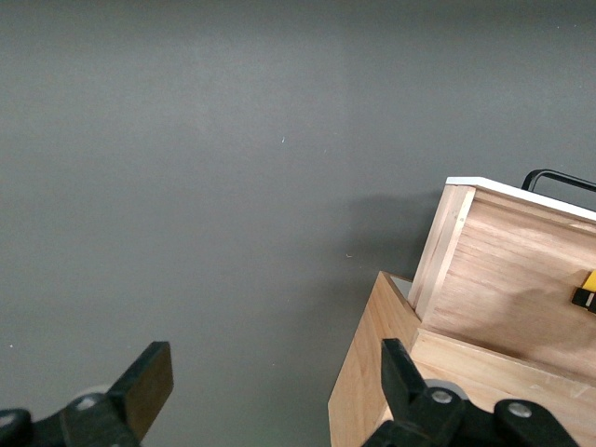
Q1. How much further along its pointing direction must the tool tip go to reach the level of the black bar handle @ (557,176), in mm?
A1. 238 millimeters

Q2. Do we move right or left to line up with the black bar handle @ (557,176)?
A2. right

